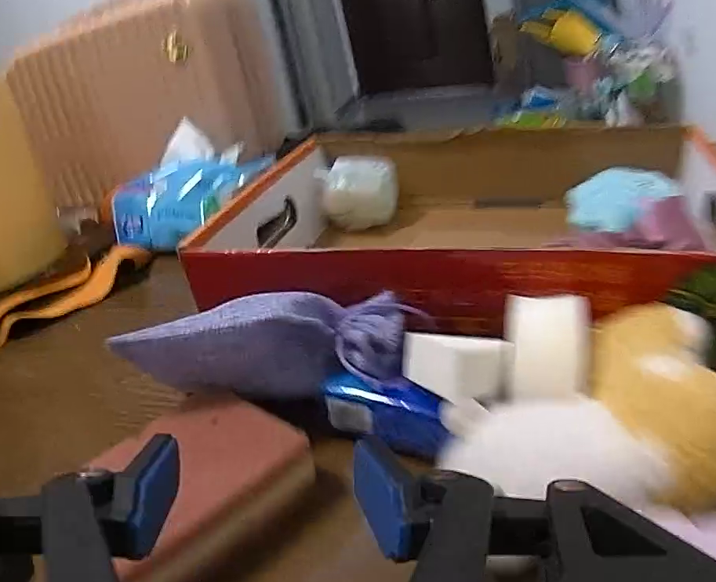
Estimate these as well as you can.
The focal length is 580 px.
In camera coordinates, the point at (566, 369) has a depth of 8.6 in.
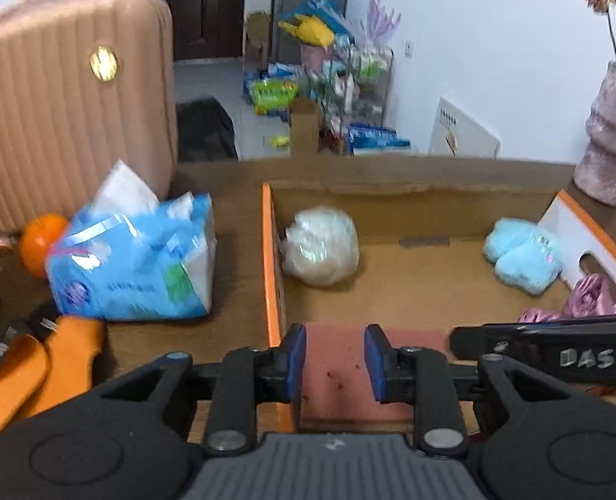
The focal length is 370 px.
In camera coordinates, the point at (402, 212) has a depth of 13.5 in.
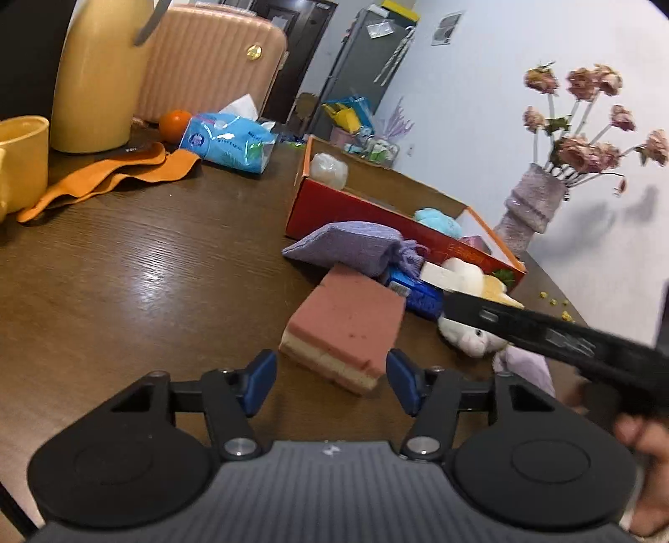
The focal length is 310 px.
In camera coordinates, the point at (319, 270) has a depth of 12.2 in.
